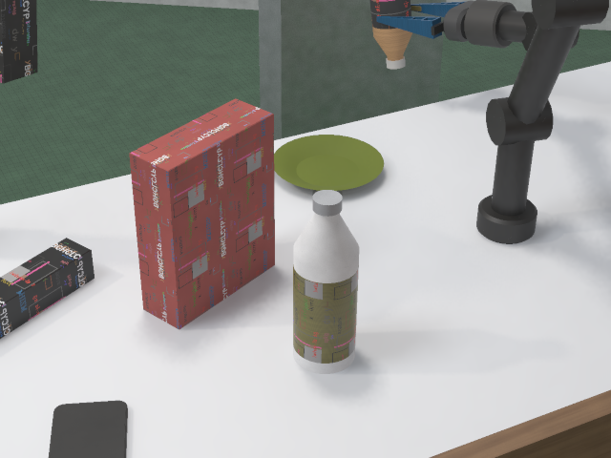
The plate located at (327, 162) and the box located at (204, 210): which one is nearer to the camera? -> The box is closer to the camera.
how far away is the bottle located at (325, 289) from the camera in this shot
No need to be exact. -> Estimated at 4 ft.
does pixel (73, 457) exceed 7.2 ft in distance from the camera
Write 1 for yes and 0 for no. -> 0
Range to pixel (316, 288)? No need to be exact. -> Roughly 4 ft.
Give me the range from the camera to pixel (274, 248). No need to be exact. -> Pixel (274, 248) sits about 4 ft away.
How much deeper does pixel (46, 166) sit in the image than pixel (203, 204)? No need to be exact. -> Pixel (46, 166) is 7 ft farther back.
